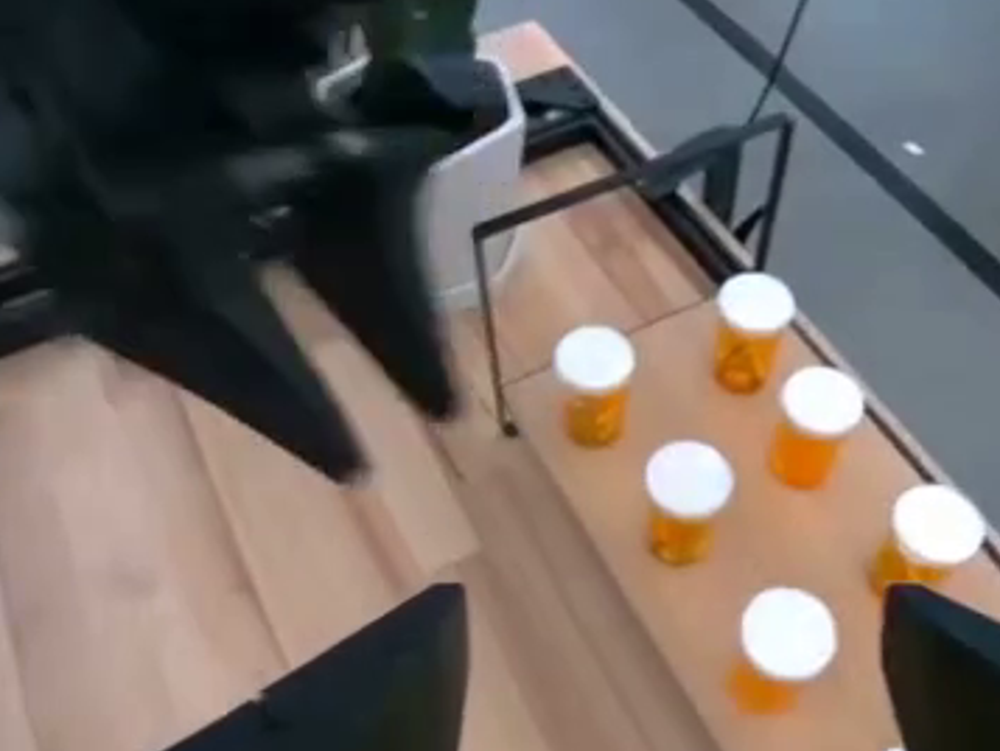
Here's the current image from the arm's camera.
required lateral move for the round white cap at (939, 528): right
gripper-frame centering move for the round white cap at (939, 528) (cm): 16.1 right and 13.8 down
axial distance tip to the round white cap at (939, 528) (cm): 32.5
